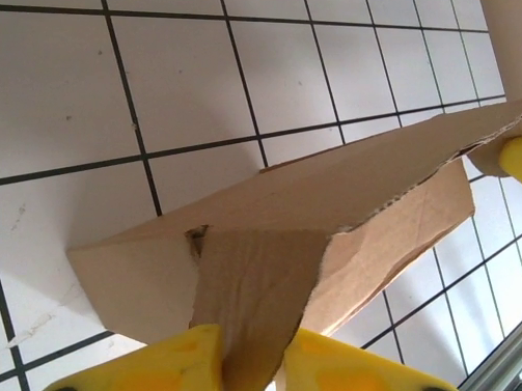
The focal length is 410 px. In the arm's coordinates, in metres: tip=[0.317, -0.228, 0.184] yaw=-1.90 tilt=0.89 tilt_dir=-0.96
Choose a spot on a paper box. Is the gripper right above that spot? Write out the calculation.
Paper box: at (326, 213)
Where the gripper would land: (64, 308)
Gap right in the image ≈ 0.005 m
Gap up in the image ≈ 0.028 m
Image right, in the arm's axes = (cos(yaw), sin(yaw)) = (cos(-1.90), sin(-1.90)) = (-0.323, -0.946)
Image up, in the arm's axes = (-sin(yaw), cos(yaw)) = (0.946, -0.323)
Move = gap right · image right + gap up · image up = 0.005 · (-0.323, -0.946) + 0.028 · (0.946, -0.323) = (0.025, -0.014) m
New position = tip + move = (0.317, -0.228) + (0.025, -0.014) = (0.342, -0.242) m
Length of the move = √(0.025² + (-0.014)²) = 0.029 m
Lined up (within 0.02 m)? 0.029 ≥ 0.02, so no
